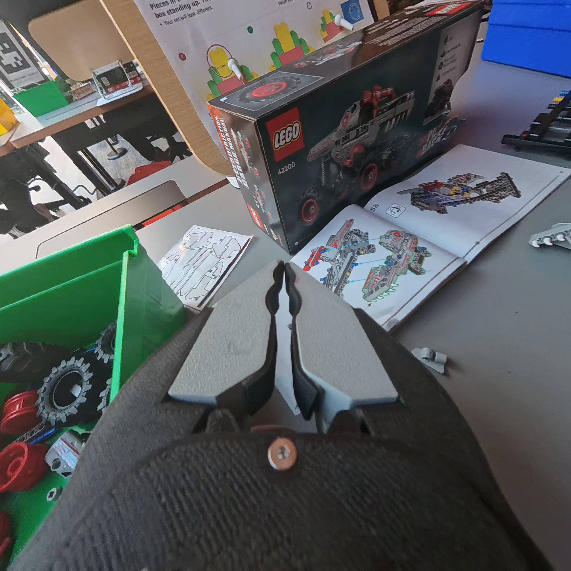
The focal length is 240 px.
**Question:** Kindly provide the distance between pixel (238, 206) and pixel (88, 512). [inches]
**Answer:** It's about 14.2 in.

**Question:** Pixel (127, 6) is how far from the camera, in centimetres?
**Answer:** Roughly 22.5 cm from the viewpoint.

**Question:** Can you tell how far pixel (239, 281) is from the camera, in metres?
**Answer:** I'd estimate 0.273 m.

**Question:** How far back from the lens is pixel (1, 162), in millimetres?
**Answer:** Roughly 1170 mm from the viewpoint.

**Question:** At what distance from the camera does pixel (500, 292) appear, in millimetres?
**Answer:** Around 204 mm.

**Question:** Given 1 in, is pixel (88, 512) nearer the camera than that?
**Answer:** No.

